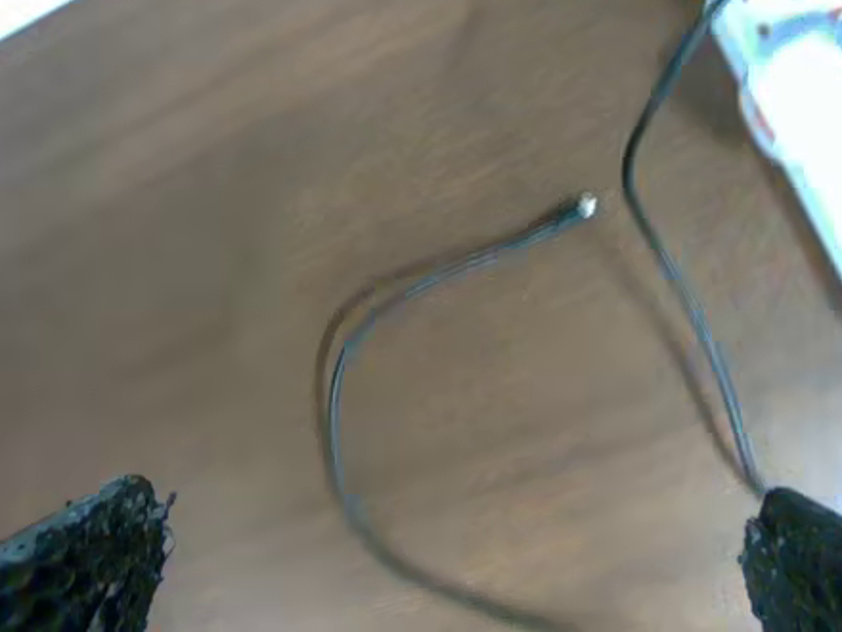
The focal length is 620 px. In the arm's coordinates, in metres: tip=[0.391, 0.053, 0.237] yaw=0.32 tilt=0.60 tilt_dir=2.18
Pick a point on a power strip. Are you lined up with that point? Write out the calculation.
Power strip: pixel (839, 115)
Going straight down, the gripper lands at: (550, 416)
Offset right in the picture ≈ 0.133 m
Offset up in the picture ≈ 0.138 m
Picture right, in the arm's axes = (cos(yaw), sin(yaw)) = (cos(0.32), sin(0.32)) = (0.949, 0.315)
Picture up, in the arm's axes = (-sin(yaw), cos(yaw)) = (-0.315, 0.949)
Move = offset right · picture right + offset up · picture up = 0.133 · (0.949, 0.315) + 0.138 · (-0.315, 0.949) = (0.083, 0.173) m
Goal = tip + move = (0.391, 0.053) + (0.083, 0.173) = (0.474, 0.226) m
Distance to move = √(0.083² + 0.173²) = 0.192 m
Lined up (within 0.02 m)? 0.192 ≥ 0.02, so no
